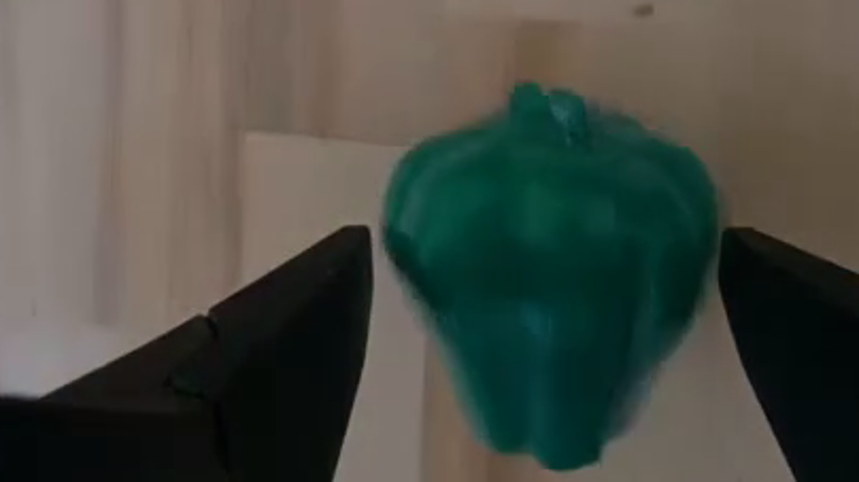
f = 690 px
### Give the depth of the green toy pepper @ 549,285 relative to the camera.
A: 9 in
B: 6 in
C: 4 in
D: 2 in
C: 4 in

